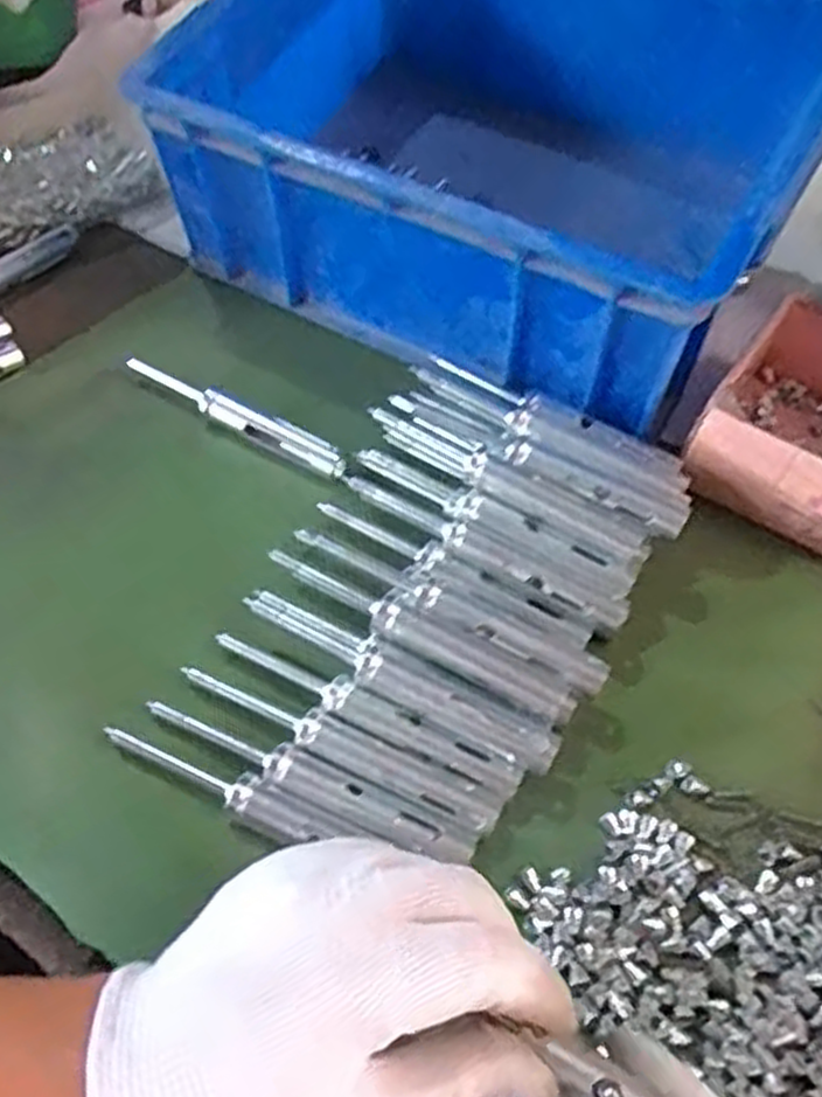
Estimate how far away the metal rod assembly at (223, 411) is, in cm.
48.6
